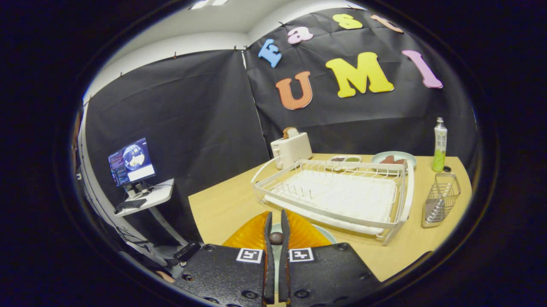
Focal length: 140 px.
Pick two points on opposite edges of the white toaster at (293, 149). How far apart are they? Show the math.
Real size ≈ 20.9 cm
Opposite edges: (273, 156), (310, 145)
Apparent size = √((310 - 273)² + (156 - 145)²) = 39 px
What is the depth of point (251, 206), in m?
0.43
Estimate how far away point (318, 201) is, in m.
0.34
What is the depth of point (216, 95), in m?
0.97
